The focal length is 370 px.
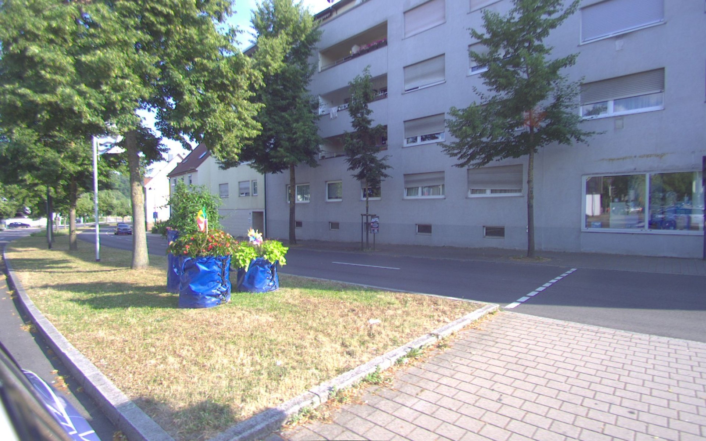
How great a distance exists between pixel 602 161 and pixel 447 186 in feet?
20.4

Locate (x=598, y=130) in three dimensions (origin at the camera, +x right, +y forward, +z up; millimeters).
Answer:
(9135, 13364, 3137)

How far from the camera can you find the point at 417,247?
18629mm

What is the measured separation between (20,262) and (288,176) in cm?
1562

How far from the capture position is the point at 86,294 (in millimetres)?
7105

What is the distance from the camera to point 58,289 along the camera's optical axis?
7976 mm

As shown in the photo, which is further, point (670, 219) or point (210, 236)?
point (670, 219)

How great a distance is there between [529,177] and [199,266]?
45.2 feet

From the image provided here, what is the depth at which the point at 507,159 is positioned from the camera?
51.1 ft

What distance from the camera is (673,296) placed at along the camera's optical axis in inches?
274

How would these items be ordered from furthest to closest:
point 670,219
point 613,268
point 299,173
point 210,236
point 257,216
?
1. point 257,216
2. point 299,173
3. point 670,219
4. point 613,268
5. point 210,236

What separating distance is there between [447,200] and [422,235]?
7.41 feet

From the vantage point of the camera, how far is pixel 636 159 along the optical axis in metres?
12.6

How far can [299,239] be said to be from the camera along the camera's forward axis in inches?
1011

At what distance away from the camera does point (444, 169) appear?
17738mm

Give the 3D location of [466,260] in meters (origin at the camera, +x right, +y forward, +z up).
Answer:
(4.50, 13.83, -1.49)

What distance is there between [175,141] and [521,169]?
1322 centimetres

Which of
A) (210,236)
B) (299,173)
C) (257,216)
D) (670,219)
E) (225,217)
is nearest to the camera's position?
(210,236)

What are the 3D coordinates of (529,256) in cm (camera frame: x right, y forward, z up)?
(677, 1368, -136)

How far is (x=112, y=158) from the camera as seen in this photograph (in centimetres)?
1782

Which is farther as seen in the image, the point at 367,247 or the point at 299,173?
the point at 299,173

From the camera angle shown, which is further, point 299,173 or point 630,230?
point 299,173

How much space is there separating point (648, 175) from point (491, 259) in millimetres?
6329
